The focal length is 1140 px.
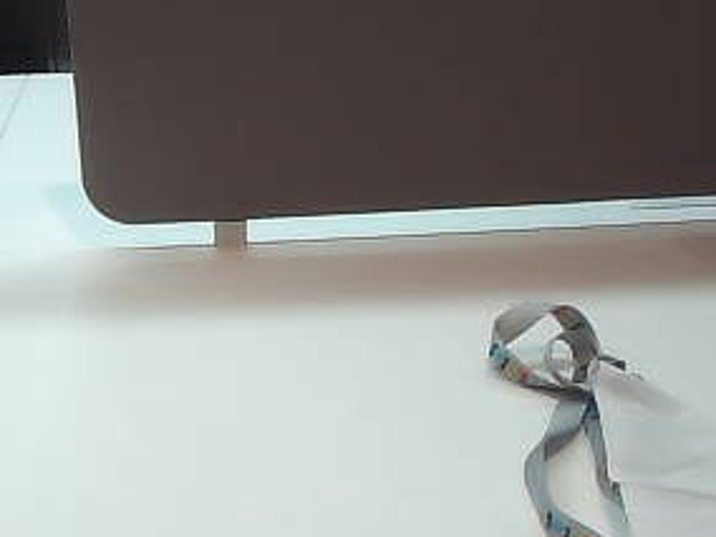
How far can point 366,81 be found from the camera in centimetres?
76.5

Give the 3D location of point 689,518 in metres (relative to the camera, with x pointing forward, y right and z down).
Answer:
(0.460, 0.127, 0.097)

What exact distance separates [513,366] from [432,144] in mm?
242

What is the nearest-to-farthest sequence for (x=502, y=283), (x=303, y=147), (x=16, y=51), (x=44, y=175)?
1. (x=502, y=283)
2. (x=303, y=147)
3. (x=44, y=175)
4. (x=16, y=51)

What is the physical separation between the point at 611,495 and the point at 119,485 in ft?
0.68

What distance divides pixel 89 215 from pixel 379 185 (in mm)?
225

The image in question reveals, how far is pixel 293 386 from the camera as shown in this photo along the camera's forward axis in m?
0.58

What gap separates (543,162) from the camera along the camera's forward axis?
2.660ft

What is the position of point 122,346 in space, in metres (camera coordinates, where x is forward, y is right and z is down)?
(0.625, -0.131, 0.043)

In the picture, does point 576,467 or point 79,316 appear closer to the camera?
point 576,467

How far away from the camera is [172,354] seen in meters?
0.61

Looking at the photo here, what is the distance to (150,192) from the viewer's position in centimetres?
76.3

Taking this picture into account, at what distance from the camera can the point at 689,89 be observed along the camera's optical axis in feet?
2.66

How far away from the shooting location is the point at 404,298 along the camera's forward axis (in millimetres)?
700

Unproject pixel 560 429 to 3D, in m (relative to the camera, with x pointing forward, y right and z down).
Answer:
(0.535, 0.092, 0.074)

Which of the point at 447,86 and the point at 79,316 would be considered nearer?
the point at 79,316

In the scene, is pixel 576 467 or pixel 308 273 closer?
pixel 576 467

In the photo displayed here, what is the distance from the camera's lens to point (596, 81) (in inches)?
31.38

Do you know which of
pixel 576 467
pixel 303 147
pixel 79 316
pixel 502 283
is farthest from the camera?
pixel 303 147

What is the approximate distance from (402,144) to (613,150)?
14.7 centimetres

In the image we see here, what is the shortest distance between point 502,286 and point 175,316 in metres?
0.20

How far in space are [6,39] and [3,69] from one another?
9.3 cm

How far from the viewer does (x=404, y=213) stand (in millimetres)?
855
